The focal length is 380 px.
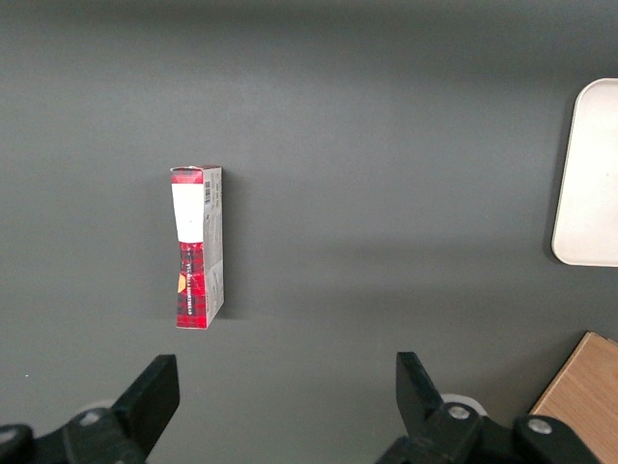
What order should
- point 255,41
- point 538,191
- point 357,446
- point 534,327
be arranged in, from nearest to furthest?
1. point 255,41
2. point 538,191
3. point 534,327
4. point 357,446

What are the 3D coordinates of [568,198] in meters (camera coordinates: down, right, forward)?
(-0.055, 0.371, 0.538)

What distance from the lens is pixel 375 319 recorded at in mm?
575

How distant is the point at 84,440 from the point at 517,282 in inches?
23.68

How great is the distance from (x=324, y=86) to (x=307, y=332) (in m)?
0.36

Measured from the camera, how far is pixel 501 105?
0.52 meters

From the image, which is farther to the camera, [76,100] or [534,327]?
[534,327]

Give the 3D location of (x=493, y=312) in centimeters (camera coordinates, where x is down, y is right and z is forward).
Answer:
(11.6, 28.0, 57.4)

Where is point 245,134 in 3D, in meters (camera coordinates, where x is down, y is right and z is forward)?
(-0.142, -0.092, 0.521)

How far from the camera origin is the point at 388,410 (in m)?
0.61

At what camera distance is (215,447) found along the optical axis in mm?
616

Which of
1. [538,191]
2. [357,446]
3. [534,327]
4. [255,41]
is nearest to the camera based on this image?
[255,41]

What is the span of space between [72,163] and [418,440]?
0.59 m

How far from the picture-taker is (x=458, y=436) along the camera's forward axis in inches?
3.43

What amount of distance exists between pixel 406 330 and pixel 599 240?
0.31 metres

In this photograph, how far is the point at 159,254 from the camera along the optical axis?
55.3 centimetres

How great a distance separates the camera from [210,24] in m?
0.49

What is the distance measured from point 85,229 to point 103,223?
0.03 m

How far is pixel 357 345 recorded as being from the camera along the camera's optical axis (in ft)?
1.91

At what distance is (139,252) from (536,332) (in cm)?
61.8

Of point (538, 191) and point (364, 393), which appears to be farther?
point (364, 393)

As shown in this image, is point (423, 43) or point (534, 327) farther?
point (534, 327)

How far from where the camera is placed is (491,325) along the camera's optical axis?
57.8cm
